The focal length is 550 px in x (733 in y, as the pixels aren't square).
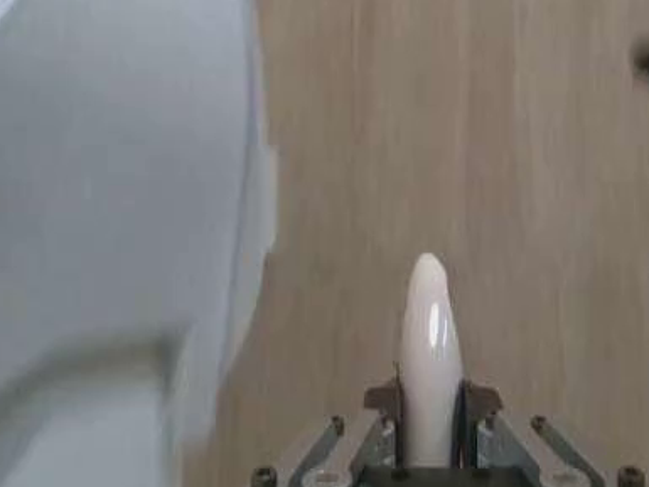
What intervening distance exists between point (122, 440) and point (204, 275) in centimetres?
5.9

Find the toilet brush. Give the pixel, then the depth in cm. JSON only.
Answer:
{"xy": [429, 353], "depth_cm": 18.3}

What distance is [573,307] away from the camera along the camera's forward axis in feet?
1.441

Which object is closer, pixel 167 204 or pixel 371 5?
pixel 167 204

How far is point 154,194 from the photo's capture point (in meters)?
0.231

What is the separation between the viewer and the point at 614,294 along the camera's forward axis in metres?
0.421

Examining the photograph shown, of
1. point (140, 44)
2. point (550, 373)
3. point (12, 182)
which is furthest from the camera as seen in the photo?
point (550, 373)

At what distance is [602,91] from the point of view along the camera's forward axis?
0.436 metres

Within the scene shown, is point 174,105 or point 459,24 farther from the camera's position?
point 459,24

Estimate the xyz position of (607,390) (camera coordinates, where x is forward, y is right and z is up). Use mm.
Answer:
(420, 229, -90)

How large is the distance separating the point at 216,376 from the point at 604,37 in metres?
0.378

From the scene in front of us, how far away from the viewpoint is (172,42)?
0.236 m

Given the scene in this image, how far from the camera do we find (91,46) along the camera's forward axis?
0.686ft

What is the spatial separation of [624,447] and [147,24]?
0.403 m

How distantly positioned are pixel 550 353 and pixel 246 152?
0.308 metres

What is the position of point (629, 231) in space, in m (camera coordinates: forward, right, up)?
(0.417, 0.248, 0.007)

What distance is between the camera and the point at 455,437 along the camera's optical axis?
0.588 feet

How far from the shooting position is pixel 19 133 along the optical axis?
19.1 centimetres
